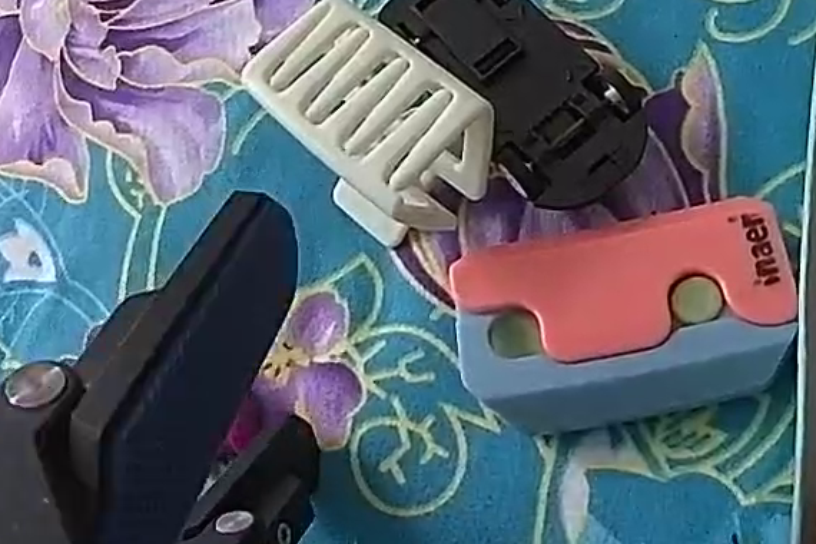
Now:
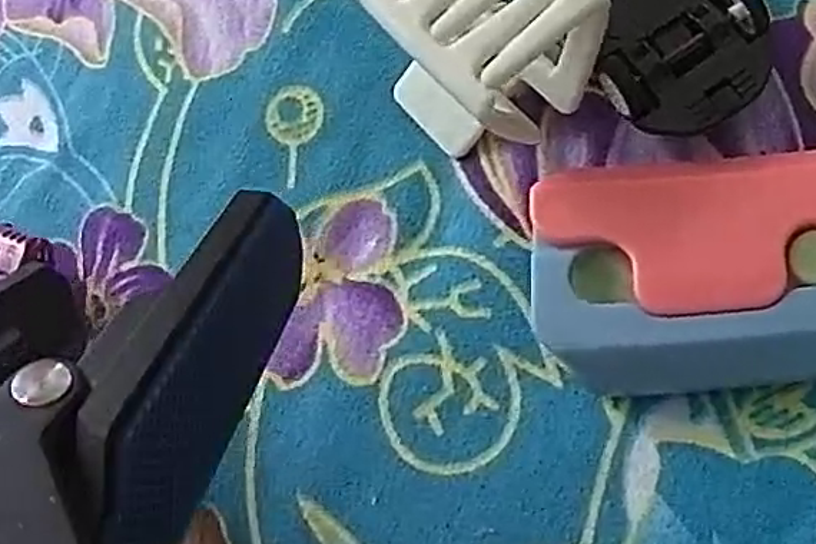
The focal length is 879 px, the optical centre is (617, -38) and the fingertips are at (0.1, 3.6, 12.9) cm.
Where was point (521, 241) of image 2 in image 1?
[451, 312]
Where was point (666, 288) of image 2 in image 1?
[569, 339]
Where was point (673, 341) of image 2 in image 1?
[582, 383]
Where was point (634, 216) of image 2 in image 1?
[538, 282]
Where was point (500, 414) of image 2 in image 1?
[451, 460]
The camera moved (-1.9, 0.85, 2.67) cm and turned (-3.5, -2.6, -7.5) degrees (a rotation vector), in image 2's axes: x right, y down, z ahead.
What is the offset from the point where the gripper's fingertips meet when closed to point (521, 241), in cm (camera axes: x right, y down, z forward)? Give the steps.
Match in image 1: (451, 312)
Lens distortion: too large to triangulate
Depth ≈ 16.6 cm
Right of the camera ≈ -1.9 cm
Down from the camera ≈ 5.5 cm
From the fingertips = (right, down, depth) − fingertips = (-1.9, 5.5, 16.6) − (0.1, 3.6, 12.9) = (-2.0, 1.9, 3.7) cm
Between the fingers? no
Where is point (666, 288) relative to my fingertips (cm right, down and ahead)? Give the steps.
Match in image 1: (569, 339)
Lens distortion: too large to triangulate
Depth ≈ 13.9 cm
Right of the camera ≈ 0.8 cm
Down from the camera ≈ 5.4 cm
From the fingertips = (right, down, depth) − fingertips = (0.8, 5.4, 13.9) − (0.1, 3.6, 12.9) = (0.7, 1.8, 1.0) cm
Between the fingers? no
